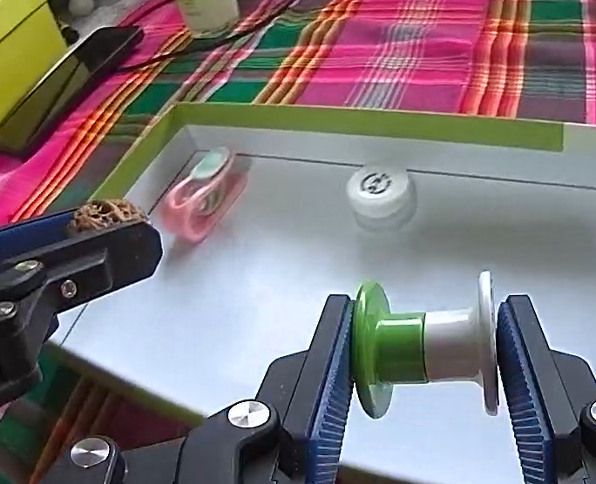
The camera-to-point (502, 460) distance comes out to 6 inches.
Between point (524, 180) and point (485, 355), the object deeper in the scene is point (524, 180).
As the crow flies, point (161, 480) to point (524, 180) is 8 inches.
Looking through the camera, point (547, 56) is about 11 inches away.
